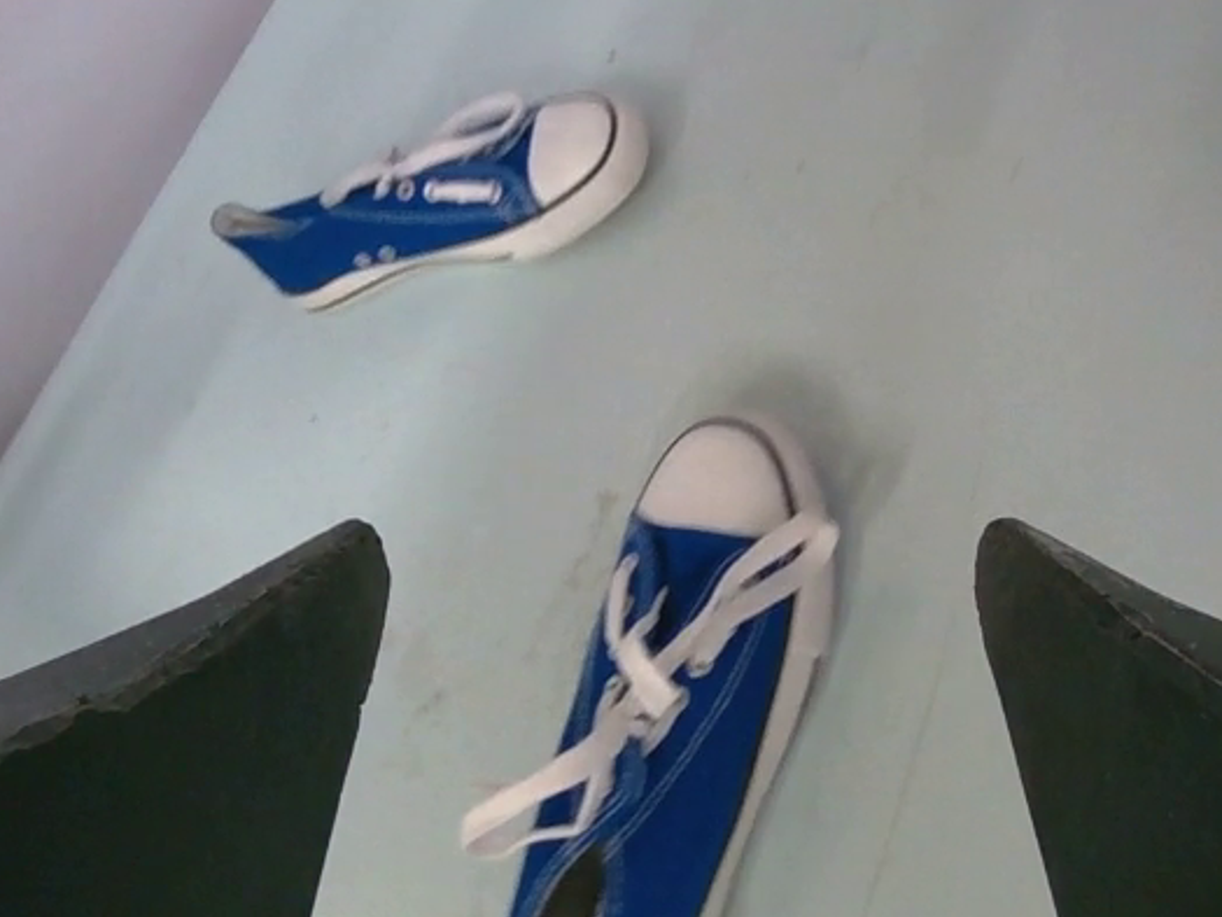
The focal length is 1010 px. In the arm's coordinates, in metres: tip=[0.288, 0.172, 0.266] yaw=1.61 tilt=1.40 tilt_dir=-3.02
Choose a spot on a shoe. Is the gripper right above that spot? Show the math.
Shoe: at (523, 171)
Spot straight below the gripper: (985, 782)
Error right in the picture ≈ -0.178 m
Error up in the picture ≈ 0.302 m
Picture right, in the arm's axes = (cos(yaw), sin(yaw)) = (cos(1.61), sin(1.61)) = (-0.039, 0.999)
Picture up, in the arm's axes = (-sin(yaw), cos(yaw)) = (-0.999, -0.039)
Move = error right · picture right + error up · picture up = -0.178 · (-0.039, 0.999) + 0.302 · (-0.999, -0.039) = (-0.295, -0.190) m
Target = tip + move = (0.288, 0.172) + (-0.295, -0.190) = (-0.007, -0.018) m
Length of the move = √((-0.295)² + (-0.190)²) = 0.351 m
Lined up (within 0.02 m)? 0.351 ≥ 0.02, so no
